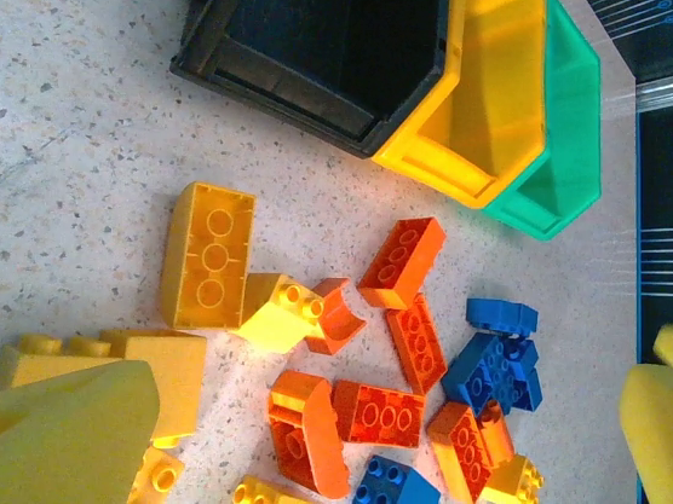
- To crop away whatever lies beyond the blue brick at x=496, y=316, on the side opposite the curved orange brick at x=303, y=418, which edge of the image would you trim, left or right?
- right
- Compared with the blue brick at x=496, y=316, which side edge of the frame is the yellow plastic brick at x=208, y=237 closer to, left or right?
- left
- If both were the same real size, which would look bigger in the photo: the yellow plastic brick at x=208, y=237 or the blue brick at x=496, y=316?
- the yellow plastic brick
